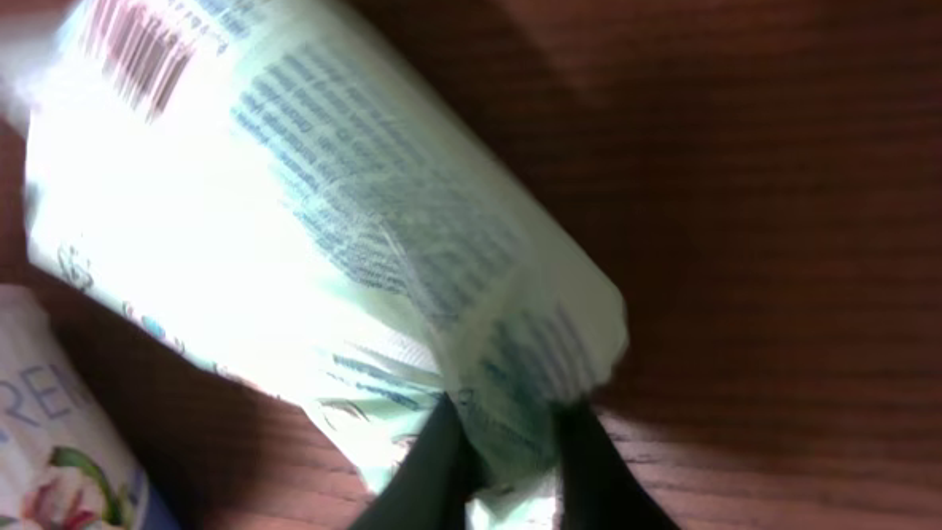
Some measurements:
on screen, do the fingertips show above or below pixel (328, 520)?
Above
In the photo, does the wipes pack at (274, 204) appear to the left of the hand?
Yes
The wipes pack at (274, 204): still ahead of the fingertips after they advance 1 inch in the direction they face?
No
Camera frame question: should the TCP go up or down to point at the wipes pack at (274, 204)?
Up
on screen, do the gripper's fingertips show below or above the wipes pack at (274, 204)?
Below
